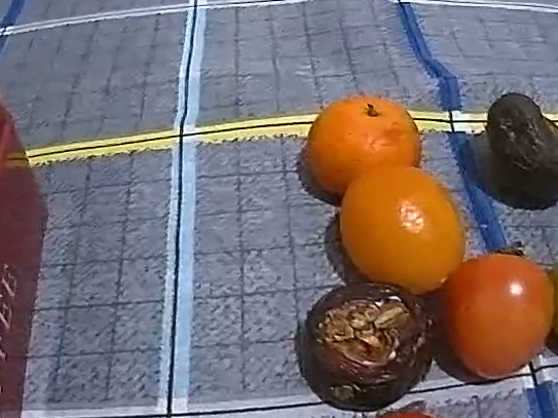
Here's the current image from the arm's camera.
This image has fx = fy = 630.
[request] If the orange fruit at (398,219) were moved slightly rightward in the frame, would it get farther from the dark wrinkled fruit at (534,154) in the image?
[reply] no
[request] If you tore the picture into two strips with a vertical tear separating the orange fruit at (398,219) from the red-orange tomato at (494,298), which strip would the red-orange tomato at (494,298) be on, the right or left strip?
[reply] right
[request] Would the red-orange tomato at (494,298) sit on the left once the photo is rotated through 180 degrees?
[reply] yes
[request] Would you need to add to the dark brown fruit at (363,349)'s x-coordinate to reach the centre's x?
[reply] no
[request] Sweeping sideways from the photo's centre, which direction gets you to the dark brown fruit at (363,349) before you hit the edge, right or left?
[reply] right
